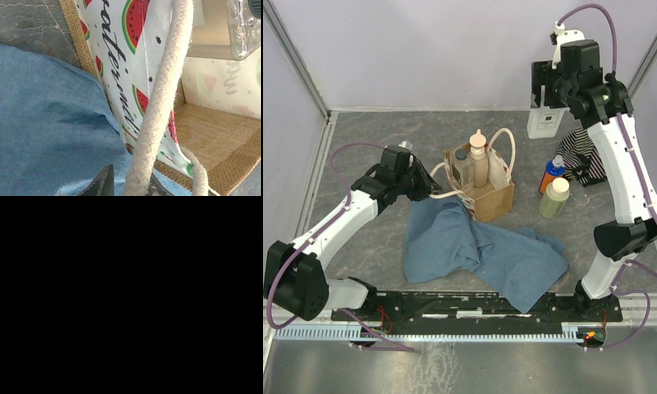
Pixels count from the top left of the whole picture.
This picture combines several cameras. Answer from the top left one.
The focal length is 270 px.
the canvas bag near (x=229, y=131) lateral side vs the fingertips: Right.
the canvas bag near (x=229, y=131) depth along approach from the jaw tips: 4.2 in.
